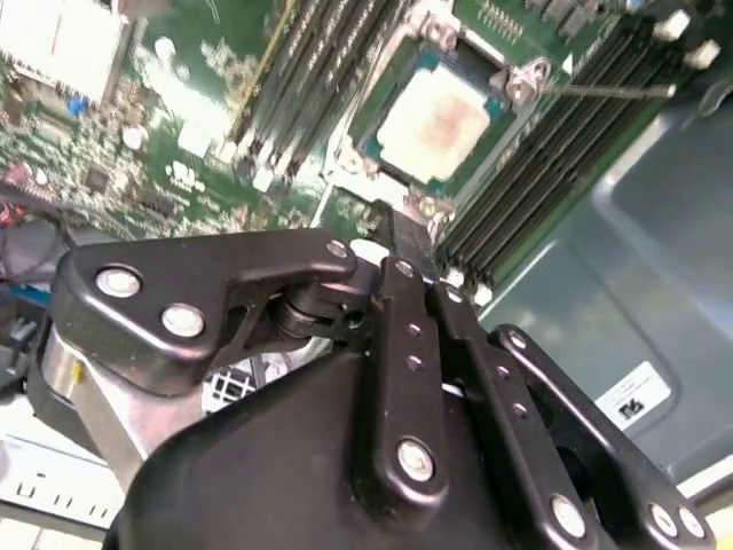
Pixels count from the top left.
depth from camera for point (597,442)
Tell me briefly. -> About 9.7 cm.
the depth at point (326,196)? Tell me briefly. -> Roughly 24.0 cm from the viewpoint.
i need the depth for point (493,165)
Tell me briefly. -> 23.1 cm from the camera.
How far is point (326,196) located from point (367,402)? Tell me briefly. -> Close to 17.9 cm.
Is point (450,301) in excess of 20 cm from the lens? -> No.
